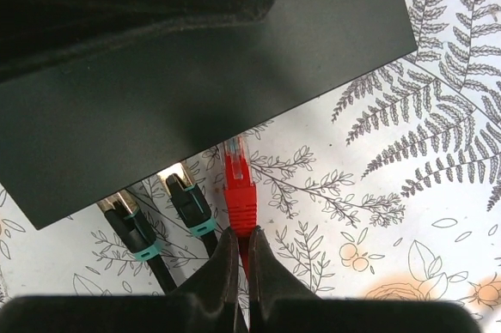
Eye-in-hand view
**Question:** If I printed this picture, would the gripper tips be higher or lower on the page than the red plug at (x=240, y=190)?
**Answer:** lower

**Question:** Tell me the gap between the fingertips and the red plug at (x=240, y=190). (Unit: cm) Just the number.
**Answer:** 2.6

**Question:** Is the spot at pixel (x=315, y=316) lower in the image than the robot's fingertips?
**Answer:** yes

